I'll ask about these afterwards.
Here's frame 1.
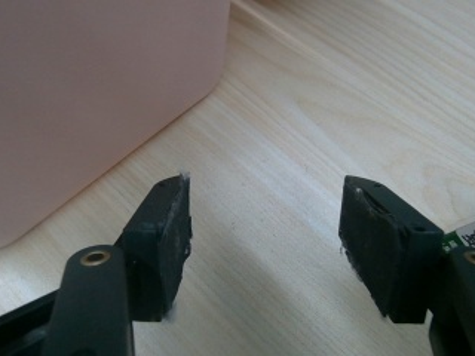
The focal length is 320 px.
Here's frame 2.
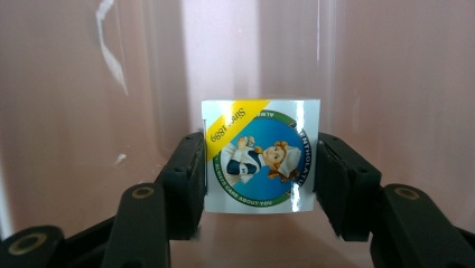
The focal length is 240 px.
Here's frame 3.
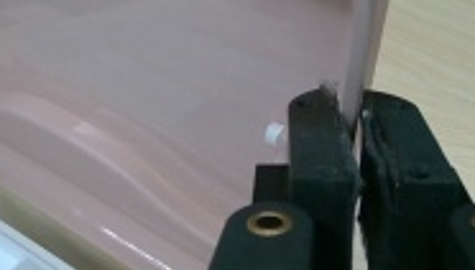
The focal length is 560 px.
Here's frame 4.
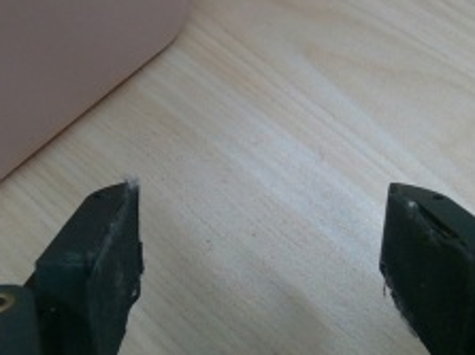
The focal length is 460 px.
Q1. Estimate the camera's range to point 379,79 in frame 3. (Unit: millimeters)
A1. Looking through the camera, point 379,79 in frame 3 is about 400mm away.

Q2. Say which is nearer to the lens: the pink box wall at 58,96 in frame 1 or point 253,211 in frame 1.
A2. Looking at the pink box wall at 58,96 in frame 1 and point 253,211 in frame 1, the camera sits closer to the pink box wall at 58,96 in frame 1.

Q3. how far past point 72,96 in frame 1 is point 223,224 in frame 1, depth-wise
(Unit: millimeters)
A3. Point 223,224 in frame 1 sits deeper in the scene than point 72,96 in frame 1, by 39mm.

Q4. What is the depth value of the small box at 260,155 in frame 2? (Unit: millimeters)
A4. The range from the camera to the small box at 260,155 in frame 2 is 96mm.

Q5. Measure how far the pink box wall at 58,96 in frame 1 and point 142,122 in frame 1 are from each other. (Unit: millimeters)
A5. The distance from the pink box wall at 58,96 in frame 1 to point 142,122 in frame 1 is 45mm.

